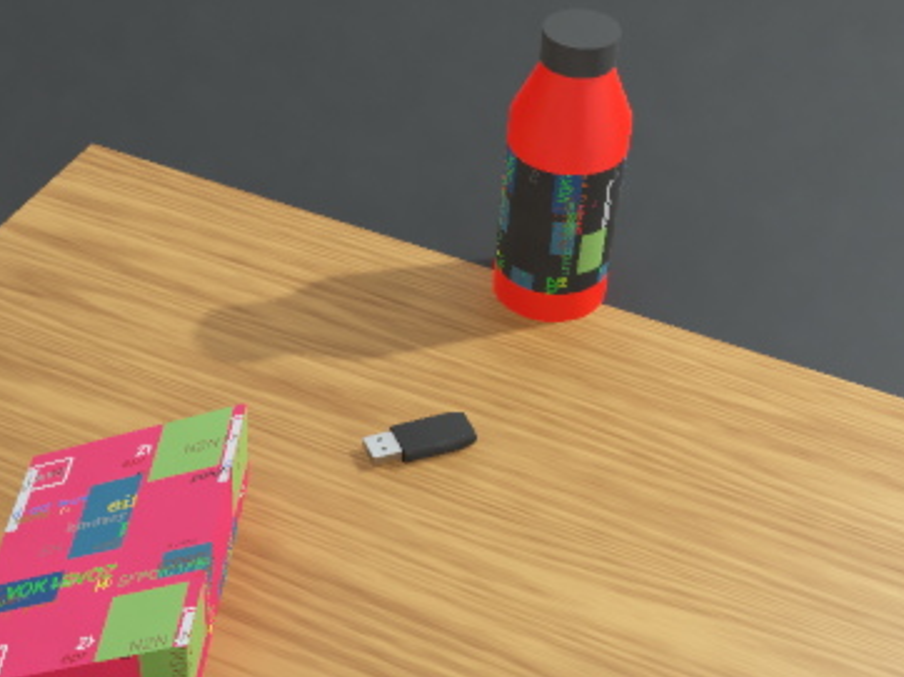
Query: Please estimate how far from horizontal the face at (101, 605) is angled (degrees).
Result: 25
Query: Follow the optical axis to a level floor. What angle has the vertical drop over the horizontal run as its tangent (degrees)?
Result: 40
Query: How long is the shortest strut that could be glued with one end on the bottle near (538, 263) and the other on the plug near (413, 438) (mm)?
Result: 73
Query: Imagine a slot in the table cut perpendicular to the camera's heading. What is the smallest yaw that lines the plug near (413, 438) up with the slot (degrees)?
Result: 23
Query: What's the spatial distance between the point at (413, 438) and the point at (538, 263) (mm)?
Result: 100
